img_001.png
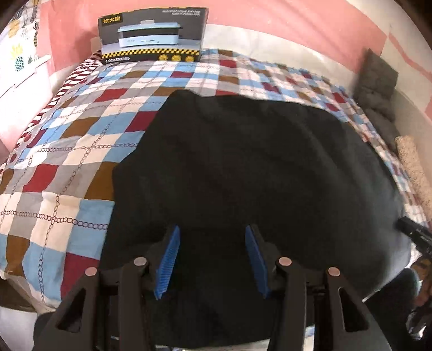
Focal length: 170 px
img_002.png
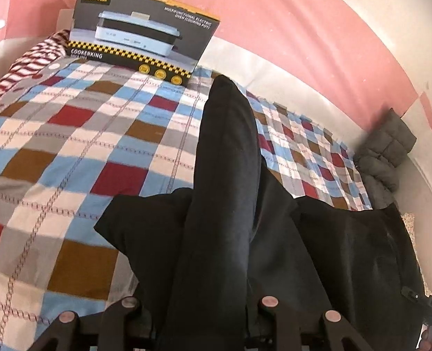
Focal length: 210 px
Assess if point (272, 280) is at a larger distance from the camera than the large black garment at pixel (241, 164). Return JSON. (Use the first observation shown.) {"answer": false}
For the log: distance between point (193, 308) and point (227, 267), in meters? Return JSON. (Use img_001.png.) {"answer_m": 0.045}
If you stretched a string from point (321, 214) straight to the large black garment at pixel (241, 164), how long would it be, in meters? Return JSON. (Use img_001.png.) {"answer_m": 0.098}
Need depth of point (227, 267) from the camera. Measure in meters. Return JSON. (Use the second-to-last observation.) {"answer_m": 0.125}
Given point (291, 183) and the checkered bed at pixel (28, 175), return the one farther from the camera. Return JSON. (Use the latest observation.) {"answer": "point (291, 183)"}
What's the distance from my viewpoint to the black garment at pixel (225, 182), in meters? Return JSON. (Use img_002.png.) {"answer_m": 0.113}
